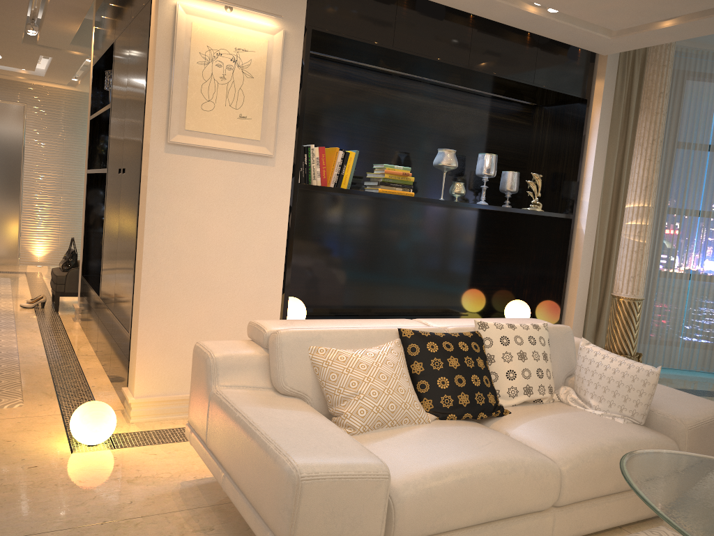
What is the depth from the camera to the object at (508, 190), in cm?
508.6
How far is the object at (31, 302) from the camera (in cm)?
616.3
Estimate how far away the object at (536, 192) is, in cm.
489.5
